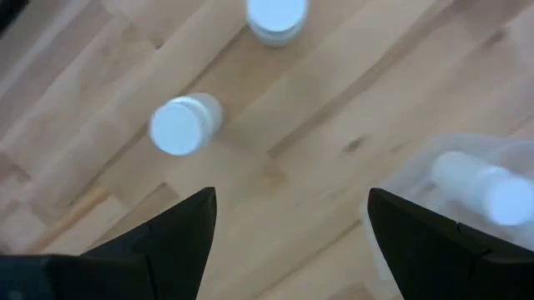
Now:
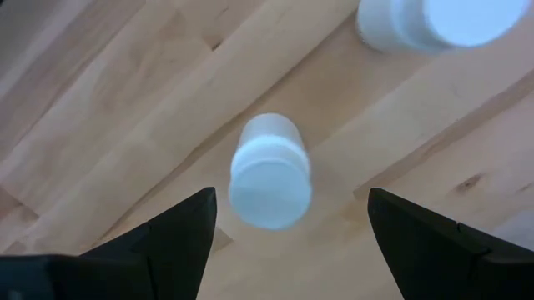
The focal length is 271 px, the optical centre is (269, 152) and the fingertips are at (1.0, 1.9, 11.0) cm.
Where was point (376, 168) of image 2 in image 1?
[282, 133]
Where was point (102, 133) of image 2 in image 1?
[81, 110]
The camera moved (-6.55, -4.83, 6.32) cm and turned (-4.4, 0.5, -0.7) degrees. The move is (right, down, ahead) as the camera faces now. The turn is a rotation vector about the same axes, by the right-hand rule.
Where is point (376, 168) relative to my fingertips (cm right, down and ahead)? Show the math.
Match in image 1: (282, 133)
Lens distortion: small
Corrected for the turn = (282, 133) rotated by (4.4, -0.5, 0.7) degrees = (280, 112)
Parallax in x = 280 - 376 = -96 px
Pixels from centre = 280 - 269 = 11 px
Depth = (focal length * move right - pixels from centre * move ahead) / parallax = (271 * (-6.55) - 11 * 6.32) / (-96) = (-1775.05 - 69.52) / (-96) = -1844.57 / (-96) = 19.2 cm
Right of the camera = (x - centre x) * depth / focal length = (376 - 269) * 19.2 / 271 = 7.6 cm
Down from the camera = (y - centre y) * depth / focal length = (168 - 152) * 19.2 / 271 = 1.1 cm
From the fingertips = (right, down, depth) - fingertips = (7.6, 1.1, 19.2) - (1.0, 1.9, 11.0) = (6.6, -0.8, 8.2) cm
Is that point where the fingertips would close? no
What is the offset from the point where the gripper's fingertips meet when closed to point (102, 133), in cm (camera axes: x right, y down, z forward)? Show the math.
Match in image 1: (81, 110)
Lens distortion: small
Corrected for the turn = (81, 110) rotated by (4.4, -0.5, 0.7) degrees = (75, 86)
Parallax in y = 86 - 133 = -47 px
Pixels from centre = 86 - 152 = -66 px
Depth = (focal length * move down - pixels from centre * move ahead) / parallax = (271 * (-4.83) - (-66) * 6.32) / (-47) = (-1308.93 - (-417.12)) / (-47) = -891.81 / (-47) = 19.0 cm
Right of the camera = (x - centre x) * depth / focal length = (102 - 269) * 19.0 / 271 = -11.7 cm
Down from the camera = (y - centre y) * depth / focal length = (133 - 152) * 19.0 / 271 = -1.3 cm
From the fingertips = (right, down, depth) - fingertips = (-11.7, -1.3, 19.0) - (1.0, 1.9, 11.0) = (-12.7, -3.2, 8.0) cm
Is that point where the fingertips would close? no
